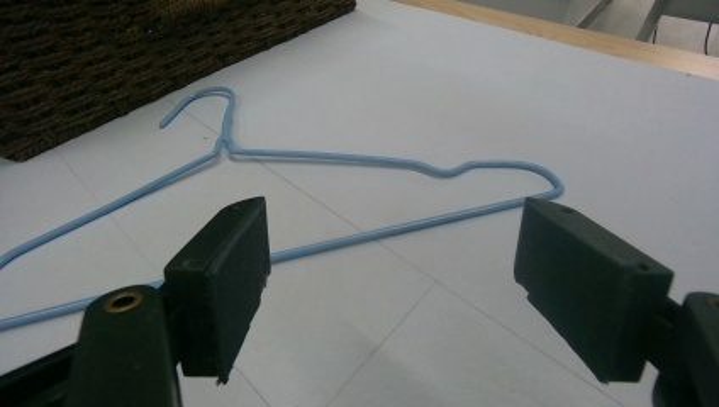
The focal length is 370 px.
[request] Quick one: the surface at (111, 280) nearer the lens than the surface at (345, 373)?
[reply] no
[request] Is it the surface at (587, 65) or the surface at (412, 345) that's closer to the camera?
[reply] the surface at (412, 345)
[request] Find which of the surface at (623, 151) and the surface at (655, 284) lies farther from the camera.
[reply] the surface at (623, 151)
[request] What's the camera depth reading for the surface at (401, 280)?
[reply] roughly 18.6cm
